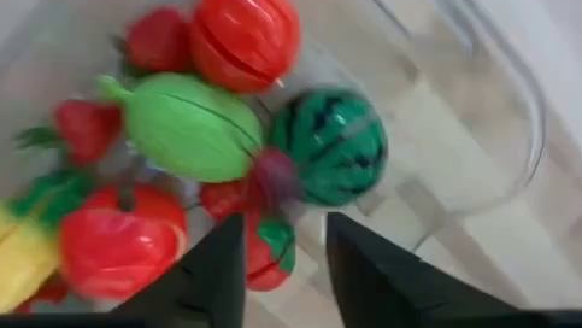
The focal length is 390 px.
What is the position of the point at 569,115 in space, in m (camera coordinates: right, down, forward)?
(0.192, -0.034, 0.287)

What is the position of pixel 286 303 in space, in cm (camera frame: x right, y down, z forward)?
(-0.4, 9.1, 25.9)

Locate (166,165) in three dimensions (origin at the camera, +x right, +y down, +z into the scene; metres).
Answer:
(-0.058, 0.001, 0.179)

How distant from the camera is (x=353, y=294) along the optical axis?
0.088 meters

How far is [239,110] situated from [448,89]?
14.6cm

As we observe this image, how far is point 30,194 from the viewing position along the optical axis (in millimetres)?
184

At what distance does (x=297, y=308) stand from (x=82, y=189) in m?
0.153

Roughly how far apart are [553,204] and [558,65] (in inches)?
3.89

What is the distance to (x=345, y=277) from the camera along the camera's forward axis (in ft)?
0.304

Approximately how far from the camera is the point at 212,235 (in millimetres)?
88

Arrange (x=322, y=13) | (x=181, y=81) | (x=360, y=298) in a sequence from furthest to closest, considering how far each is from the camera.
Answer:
(x=322, y=13) → (x=181, y=81) → (x=360, y=298)

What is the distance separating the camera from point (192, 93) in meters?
0.172

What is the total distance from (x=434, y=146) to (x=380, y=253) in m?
0.199

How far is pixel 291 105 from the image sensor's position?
188 mm

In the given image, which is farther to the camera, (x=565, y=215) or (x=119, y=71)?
(x=565, y=215)

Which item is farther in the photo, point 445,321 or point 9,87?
point 9,87

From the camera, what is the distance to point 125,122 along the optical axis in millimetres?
176

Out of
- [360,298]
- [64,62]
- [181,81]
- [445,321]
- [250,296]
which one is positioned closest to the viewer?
[445,321]

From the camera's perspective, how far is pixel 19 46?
187mm

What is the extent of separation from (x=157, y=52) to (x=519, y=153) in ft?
0.811

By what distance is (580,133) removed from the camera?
0.292 metres

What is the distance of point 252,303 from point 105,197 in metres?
0.121

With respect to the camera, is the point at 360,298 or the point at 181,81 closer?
the point at 360,298
